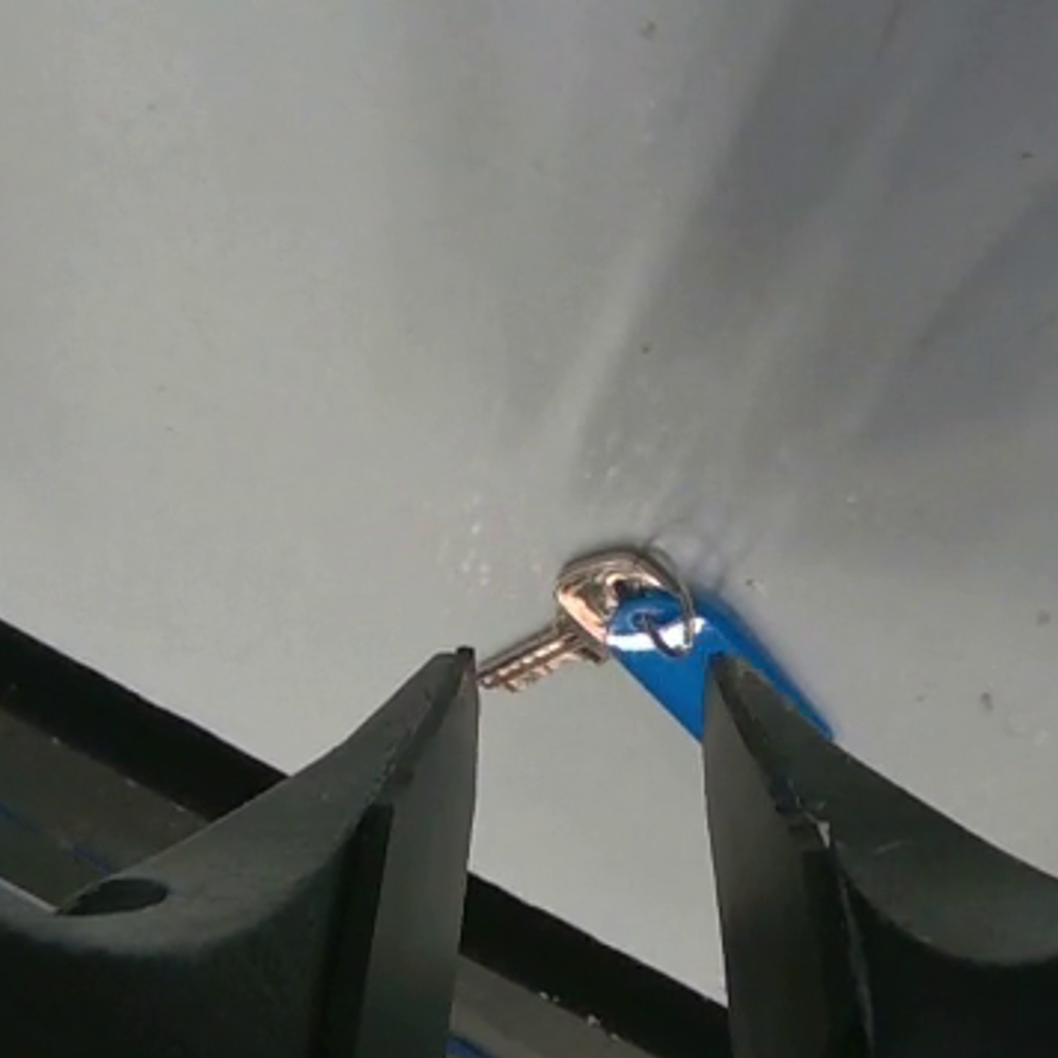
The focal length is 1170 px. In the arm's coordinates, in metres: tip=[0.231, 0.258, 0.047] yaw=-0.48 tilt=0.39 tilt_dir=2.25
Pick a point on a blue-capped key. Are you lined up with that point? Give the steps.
Blue-capped key: pixel (649, 622)
Spot straight below the gripper: (666, 512)
Offset right in the picture ≈ -0.001 m
Offset up in the picture ≈ -0.021 m
Picture right, in the arm's axes = (cos(yaw), sin(yaw)) = (cos(-0.48), sin(-0.48)) = (0.887, -0.462)
Picture up, in the arm's axes = (-sin(yaw), cos(yaw)) = (0.462, 0.887)
Move = offset right × picture right + offset up × picture up = -0.001 × (0.887, -0.462) + (-0.021) × (0.462, 0.887) = (-0.011, -0.018) m
Goal = tip + move = (0.231, 0.258) + (-0.011, -0.018) = (0.220, 0.240) m
Length of the move = √((-0.011)² + (-0.018)²) = 0.021 m
Lined up (within 0.02 m)? 0.021 ≥ 0.02, so no
